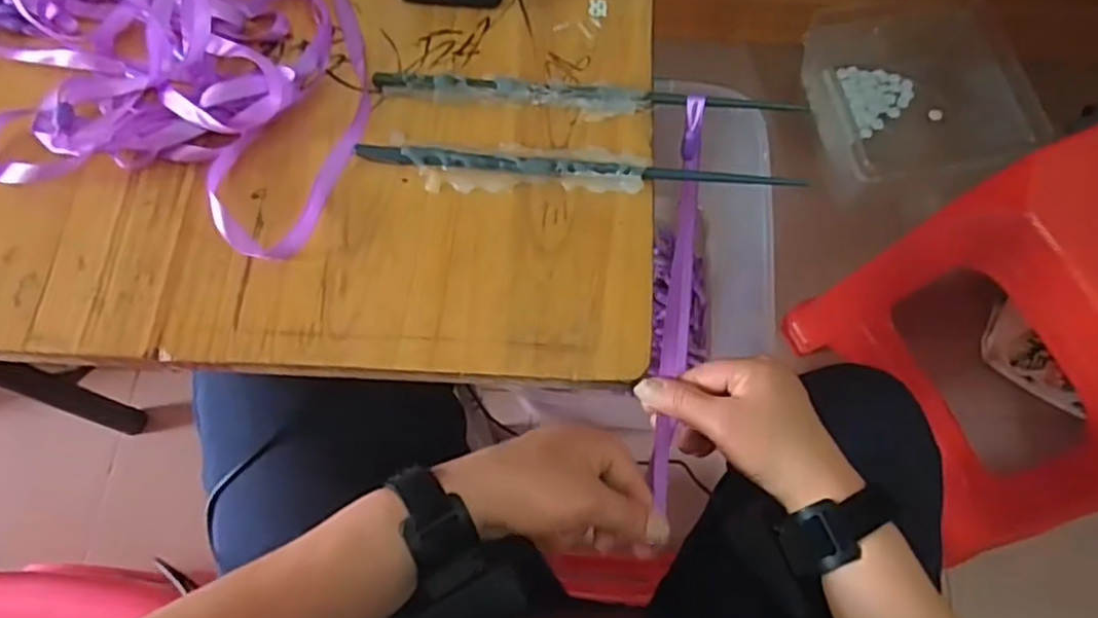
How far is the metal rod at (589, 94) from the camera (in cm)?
39.2
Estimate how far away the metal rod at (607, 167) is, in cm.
37.7
